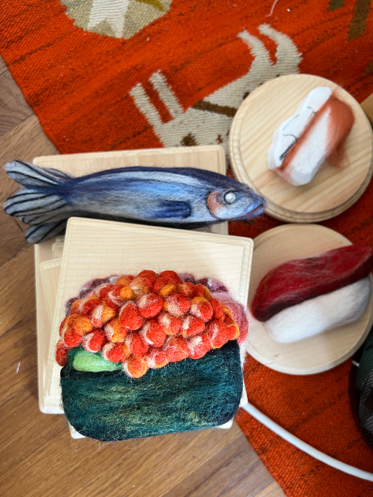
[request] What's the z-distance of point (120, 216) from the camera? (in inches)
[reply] 21.4 inches.
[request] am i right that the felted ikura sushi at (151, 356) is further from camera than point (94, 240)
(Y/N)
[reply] N.
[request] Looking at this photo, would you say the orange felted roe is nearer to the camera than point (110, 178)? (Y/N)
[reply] Y.
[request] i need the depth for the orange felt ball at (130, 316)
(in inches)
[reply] 15.0 inches.
